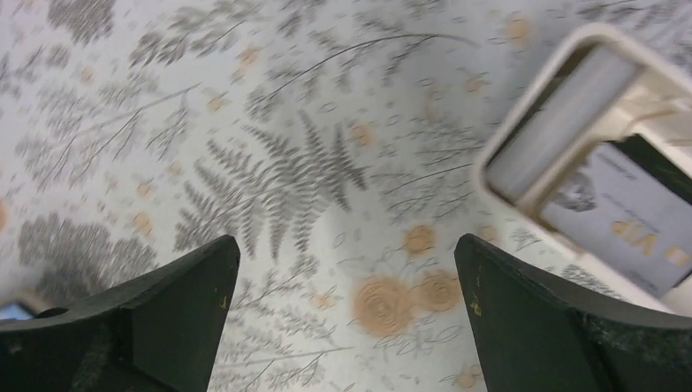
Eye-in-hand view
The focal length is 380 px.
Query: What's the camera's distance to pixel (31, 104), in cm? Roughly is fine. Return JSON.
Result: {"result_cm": 30}
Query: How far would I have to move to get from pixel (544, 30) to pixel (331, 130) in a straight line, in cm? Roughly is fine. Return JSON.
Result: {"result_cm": 15}
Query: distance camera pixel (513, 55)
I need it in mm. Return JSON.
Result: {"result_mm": 237}
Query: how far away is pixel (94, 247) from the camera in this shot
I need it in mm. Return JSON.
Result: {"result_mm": 306}
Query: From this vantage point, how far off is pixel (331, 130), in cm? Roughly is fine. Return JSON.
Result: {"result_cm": 26}
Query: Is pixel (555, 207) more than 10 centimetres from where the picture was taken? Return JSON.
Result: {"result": true}
